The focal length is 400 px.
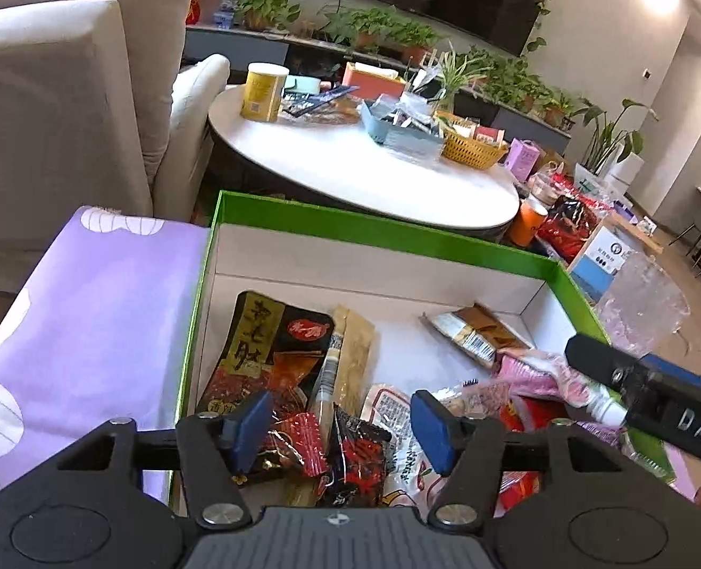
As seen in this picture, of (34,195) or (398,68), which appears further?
(398,68)

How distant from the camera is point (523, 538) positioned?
49mm

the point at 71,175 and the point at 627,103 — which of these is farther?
the point at 627,103

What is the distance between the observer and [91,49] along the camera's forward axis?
24.7 cm

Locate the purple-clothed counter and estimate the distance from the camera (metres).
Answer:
[88,310], 0.213 metres

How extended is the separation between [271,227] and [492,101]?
2.391 meters

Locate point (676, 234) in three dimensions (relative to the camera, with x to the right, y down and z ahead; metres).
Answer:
(3.606, -0.620, 3.291)

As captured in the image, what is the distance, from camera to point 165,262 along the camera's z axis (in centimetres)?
26.5

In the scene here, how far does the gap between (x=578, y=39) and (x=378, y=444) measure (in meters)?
2.980

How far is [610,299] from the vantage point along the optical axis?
0.318 meters

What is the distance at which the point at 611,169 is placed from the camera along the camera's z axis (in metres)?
2.465

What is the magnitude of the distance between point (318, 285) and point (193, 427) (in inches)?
7.92

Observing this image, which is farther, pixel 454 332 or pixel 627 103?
pixel 627 103

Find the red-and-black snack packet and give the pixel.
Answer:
(357, 459)

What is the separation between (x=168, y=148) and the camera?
585 millimetres

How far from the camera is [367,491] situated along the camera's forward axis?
159mm

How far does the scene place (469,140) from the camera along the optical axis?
34.48 inches

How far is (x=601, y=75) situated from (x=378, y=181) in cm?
269.3

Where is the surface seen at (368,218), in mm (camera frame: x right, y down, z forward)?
(12, -43, 258)

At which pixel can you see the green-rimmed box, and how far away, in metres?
[381,225], 0.262 metres
